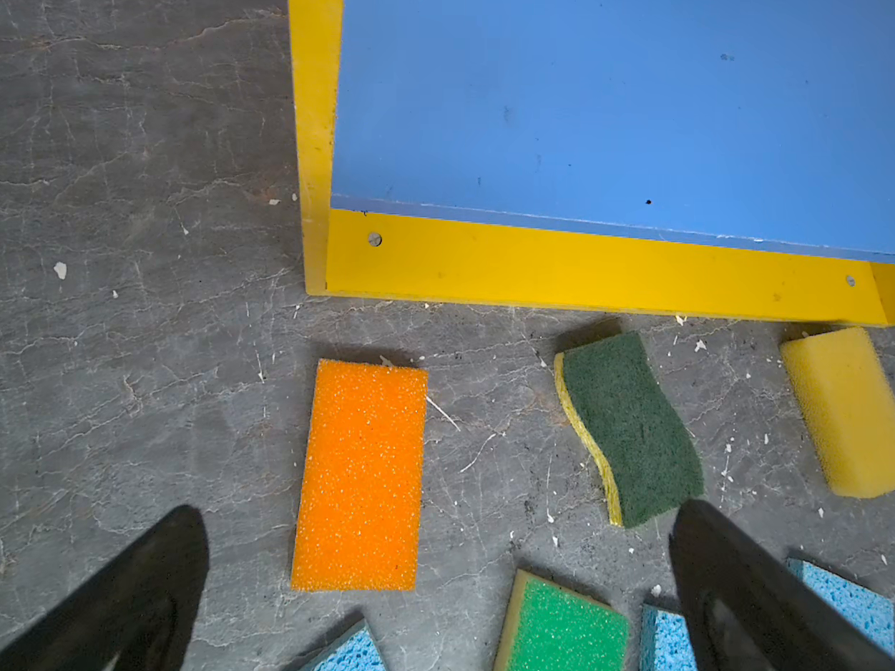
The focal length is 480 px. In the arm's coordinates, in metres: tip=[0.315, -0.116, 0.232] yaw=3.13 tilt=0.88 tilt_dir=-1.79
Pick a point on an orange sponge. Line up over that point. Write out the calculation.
Orange sponge: pixel (363, 467)
Spot straight below the gripper: (358, 498)
Gap right in the picture ≈ 0.002 m
Gap up in the picture ≈ 0.015 m
Picture right, in the arm's axes = (cos(yaw), sin(yaw)) = (cos(3.13), sin(3.13)) = (-1.000, 0.012)
Picture up, in the arm's axes = (-sin(yaw), cos(yaw)) = (-0.012, -1.000)
Move = gap right × picture right + gap up × picture up = 0.002 × (-1.000, 0.012) + 0.015 × (-0.012, -1.000) = (-0.002, -0.015) m
New position = tip + move = (0.315, -0.116) + (-0.002, -0.015) = (0.313, -0.131) m
Length of the move = √((-0.002)² + (-0.015)²) = 0.015 m
Lined up before the move (within 0.02 m)? 0.015 < 0.02, so yes
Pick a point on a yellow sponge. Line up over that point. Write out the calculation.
Yellow sponge: pixel (868, 458)
Spot straight below the gripper: (358, 498)
Gap right in the picture ≈ 0.373 m
Gap up in the picture ≈ 0.020 m
Picture right, in the arm's axes = (cos(yaw), sin(yaw)) = (cos(3.13), sin(3.13)) = (-1.000, 0.012)
Picture up, in the arm's axes = (-sin(yaw), cos(yaw)) = (-0.012, -1.000)
Move = gap right × picture right + gap up × picture up = 0.373 × (-1.000, 0.012) + 0.020 × (-0.012, -1.000) = (-0.373, -0.016) m
New position = tip + move = (0.315, -0.116) + (-0.373, -0.016) = (-0.058, -0.132) m
Length of the move = √((-0.373)² + (-0.016)²) = 0.373 m
Lined up before the move (within 0.02 m)? 0.373 ≥ 0.02, so no
